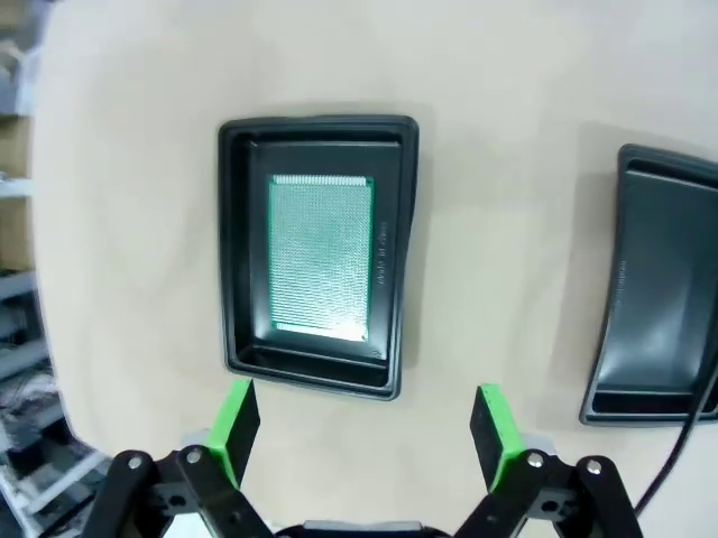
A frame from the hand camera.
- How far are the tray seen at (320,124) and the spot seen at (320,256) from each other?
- Around 9.5 cm.
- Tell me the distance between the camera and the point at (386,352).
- Around 27.9 cm.
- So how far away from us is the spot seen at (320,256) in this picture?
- Around 29.2 cm.
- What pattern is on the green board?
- A dense grid of small holes
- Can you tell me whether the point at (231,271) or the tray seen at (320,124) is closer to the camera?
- The tray seen at (320,124).
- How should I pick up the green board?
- Hold it gently by its edges and avoid bending it.
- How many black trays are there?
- There are two black trays in view.
